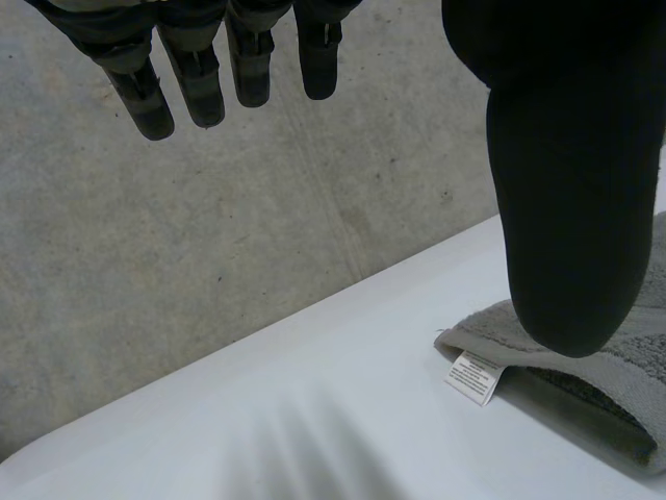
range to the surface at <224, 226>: 630 millimeters
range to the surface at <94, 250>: 578 millimeters
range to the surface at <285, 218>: 658 millimeters
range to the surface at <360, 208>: 696 millimeters
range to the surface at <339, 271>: 689 millimeters
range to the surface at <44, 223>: 558 millimeters
